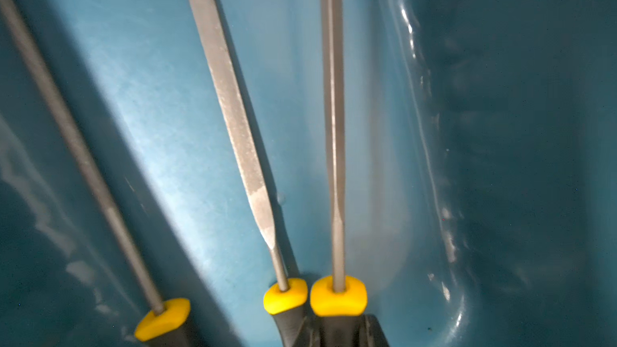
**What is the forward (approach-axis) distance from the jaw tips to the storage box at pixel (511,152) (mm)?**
approximately 18 mm

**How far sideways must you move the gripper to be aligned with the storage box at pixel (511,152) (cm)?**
5.2 cm right

